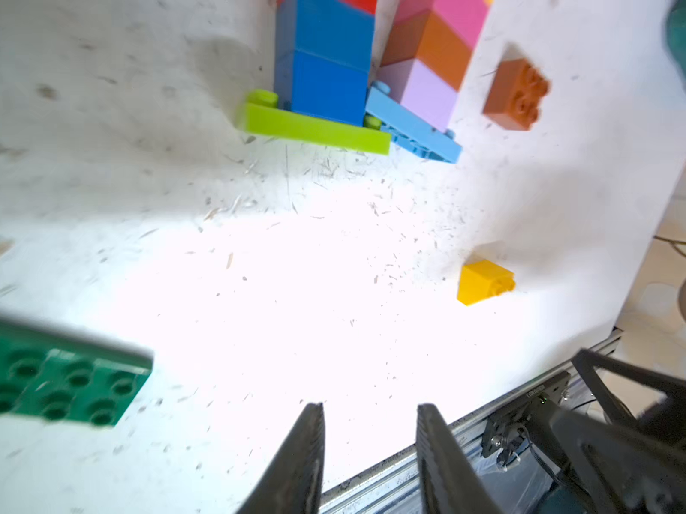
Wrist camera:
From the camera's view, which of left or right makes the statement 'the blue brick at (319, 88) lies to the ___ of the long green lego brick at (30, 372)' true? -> right
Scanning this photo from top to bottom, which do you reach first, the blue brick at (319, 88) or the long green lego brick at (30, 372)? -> the blue brick
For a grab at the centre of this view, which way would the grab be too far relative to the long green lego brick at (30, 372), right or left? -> right
